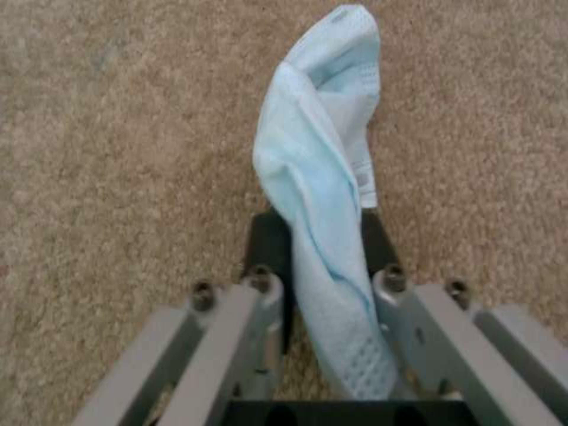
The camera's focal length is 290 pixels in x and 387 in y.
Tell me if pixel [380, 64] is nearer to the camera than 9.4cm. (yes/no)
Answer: no
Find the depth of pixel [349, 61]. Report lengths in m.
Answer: 0.113m
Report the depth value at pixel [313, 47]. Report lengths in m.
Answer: 0.110m
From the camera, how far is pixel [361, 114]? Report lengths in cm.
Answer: 11.8cm
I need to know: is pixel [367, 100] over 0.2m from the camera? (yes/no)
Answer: no
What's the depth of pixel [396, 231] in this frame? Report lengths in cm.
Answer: 12.5cm
